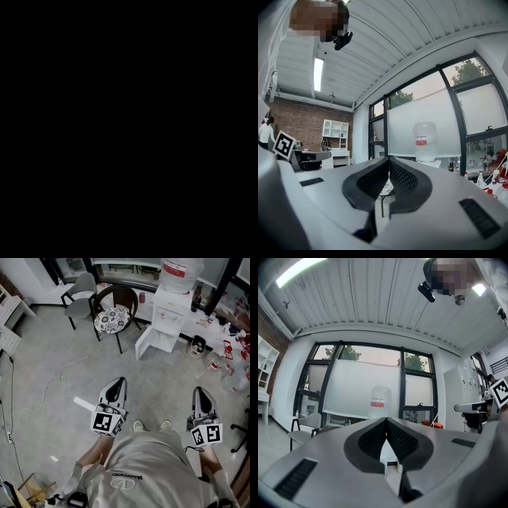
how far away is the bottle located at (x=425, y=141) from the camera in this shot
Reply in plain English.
The depth is 0.70m.
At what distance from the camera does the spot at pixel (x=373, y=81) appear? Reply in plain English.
It's about 2.12m away.
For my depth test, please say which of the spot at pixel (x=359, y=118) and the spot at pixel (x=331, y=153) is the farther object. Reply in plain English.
Probably the spot at pixel (x=359, y=118).
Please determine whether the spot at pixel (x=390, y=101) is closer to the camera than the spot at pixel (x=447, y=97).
nope
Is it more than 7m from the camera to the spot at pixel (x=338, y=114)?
nope
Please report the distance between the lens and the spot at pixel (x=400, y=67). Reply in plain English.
Depth: 1.42m.
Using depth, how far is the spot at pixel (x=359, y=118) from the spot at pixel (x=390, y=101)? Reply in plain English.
Roughly 1.49m.
